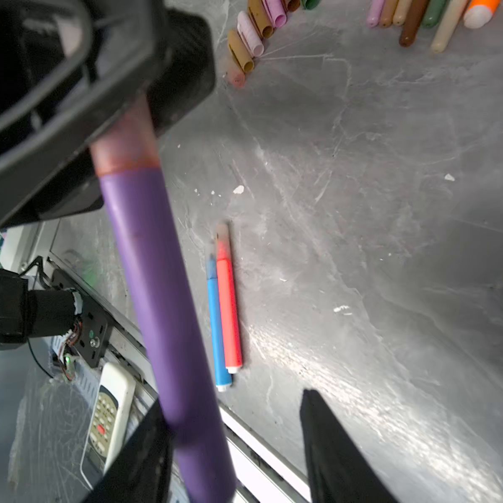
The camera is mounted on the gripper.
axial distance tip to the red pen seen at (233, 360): 122 mm.
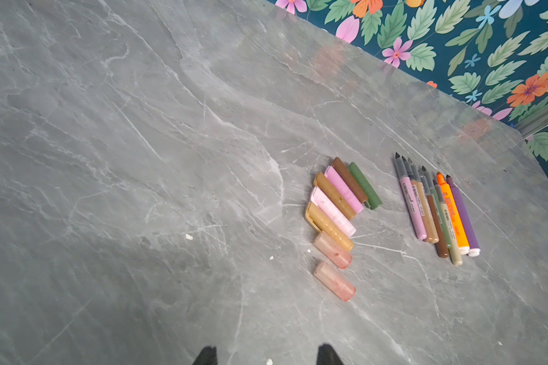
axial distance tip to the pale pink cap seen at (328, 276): 114 mm.
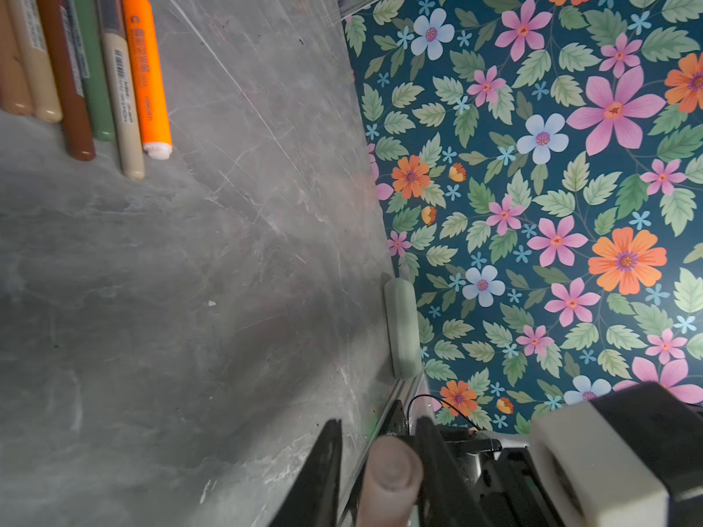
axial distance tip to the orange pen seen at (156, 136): 140 mm.
